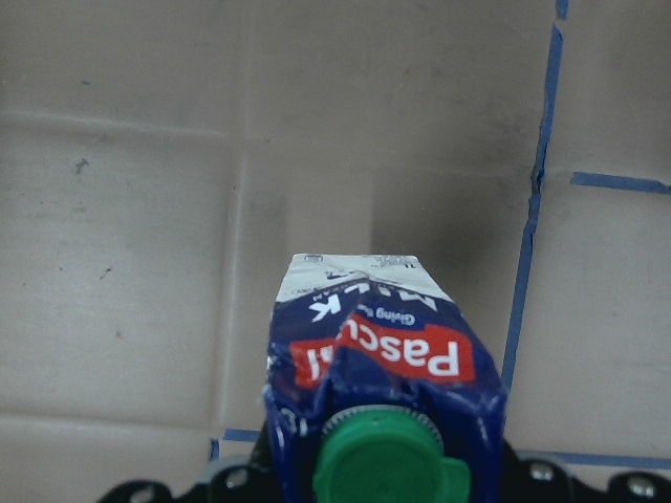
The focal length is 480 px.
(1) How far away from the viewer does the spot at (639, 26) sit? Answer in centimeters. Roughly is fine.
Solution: ~37 centimeters.
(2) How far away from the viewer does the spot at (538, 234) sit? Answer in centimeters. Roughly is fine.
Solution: ~39 centimeters.
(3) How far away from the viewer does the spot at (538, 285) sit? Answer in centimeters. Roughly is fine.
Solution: ~40 centimeters.
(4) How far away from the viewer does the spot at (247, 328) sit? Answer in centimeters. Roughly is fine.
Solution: ~39 centimeters.
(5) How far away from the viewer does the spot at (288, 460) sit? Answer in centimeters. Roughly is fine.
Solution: ~12 centimeters.
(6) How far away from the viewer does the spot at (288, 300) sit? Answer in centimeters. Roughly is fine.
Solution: ~19 centimeters.
